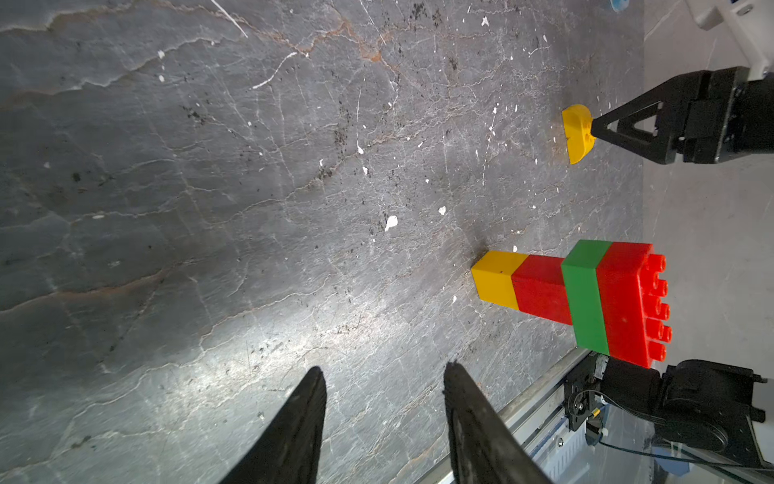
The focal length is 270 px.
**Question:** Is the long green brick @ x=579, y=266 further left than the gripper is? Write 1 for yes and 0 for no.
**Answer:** 0

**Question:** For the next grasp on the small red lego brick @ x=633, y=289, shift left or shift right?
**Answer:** Right

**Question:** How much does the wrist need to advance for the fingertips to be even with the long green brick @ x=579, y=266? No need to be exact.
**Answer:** 8 cm

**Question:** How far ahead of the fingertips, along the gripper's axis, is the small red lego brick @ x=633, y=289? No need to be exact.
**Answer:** 6 cm

